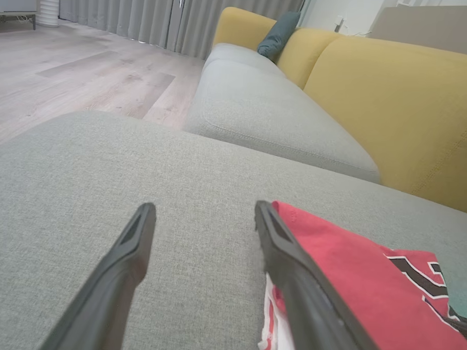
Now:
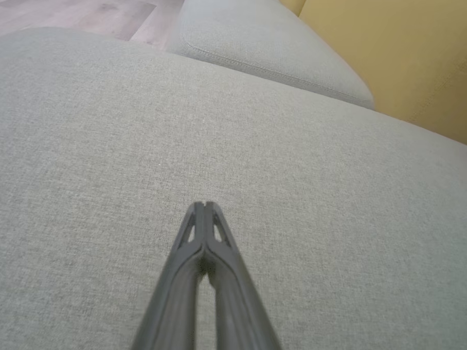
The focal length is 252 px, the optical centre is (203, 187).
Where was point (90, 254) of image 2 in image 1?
[134, 338]
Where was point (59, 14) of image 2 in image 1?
[91, 83]
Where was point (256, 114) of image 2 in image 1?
[272, 197]
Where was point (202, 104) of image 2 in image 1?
[224, 188]
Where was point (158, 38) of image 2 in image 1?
[176, 105]
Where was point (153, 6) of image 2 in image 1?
[173, 77]
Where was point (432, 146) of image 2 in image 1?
[437, 222]
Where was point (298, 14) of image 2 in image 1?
[303, 88]
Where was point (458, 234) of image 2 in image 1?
out of view
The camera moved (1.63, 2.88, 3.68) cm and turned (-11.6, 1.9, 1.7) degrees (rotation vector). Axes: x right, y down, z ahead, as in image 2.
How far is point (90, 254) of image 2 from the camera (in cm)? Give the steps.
Match in image 1: (134, 338)
Lens distortion: small
With the camera's turn undone = (134, 338) rotated by (11.6, -1.9, -1.7) degrees = (135, 278)
Disparity in x = 135 - 90 = 45 px
Pixels from centre = 135 - 203 = -68 px
Depth = (focal length * move right - pixels from centre * move ahead) / disparity = (252 * 1.63 - (-68) * 3.68) / 45 = (410.76 - (-250.24)) / 45 = 661 / 45 = 14.7 cm
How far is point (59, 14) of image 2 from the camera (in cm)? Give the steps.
Match in image 1: (91, 83)
Lens distortion: too large to triangulate
Depth by eye ≈ 139.1 cm
